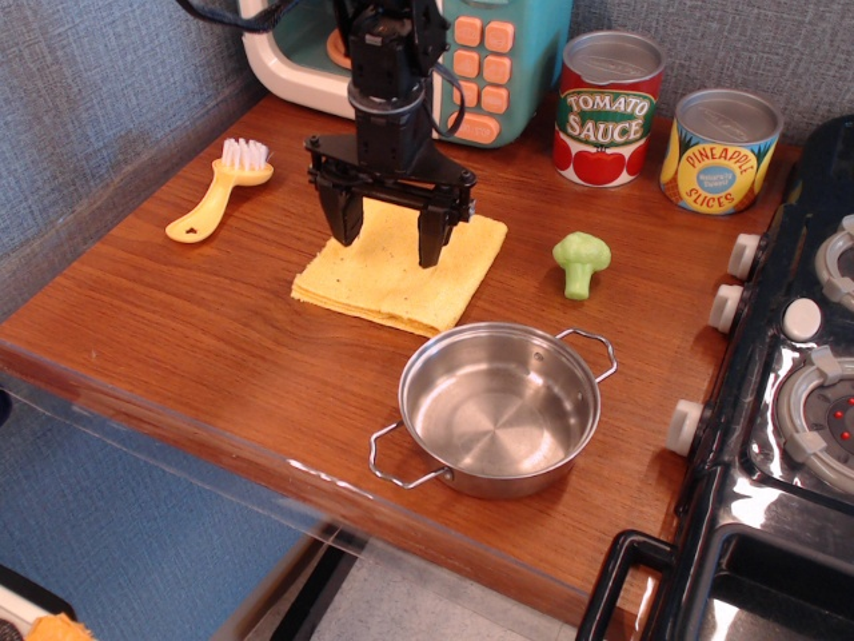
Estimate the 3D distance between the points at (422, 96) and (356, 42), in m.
0.04
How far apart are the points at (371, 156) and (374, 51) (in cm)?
6.5
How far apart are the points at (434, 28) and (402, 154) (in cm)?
6.8
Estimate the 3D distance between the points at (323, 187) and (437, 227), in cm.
7.1
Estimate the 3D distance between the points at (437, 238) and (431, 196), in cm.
2.4
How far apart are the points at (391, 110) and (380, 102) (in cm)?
0.9
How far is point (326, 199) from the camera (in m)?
0.48
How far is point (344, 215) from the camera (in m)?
0.49
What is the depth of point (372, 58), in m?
0.40
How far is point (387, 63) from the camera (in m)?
0.40
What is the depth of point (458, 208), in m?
0.46
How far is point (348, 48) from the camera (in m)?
0.41
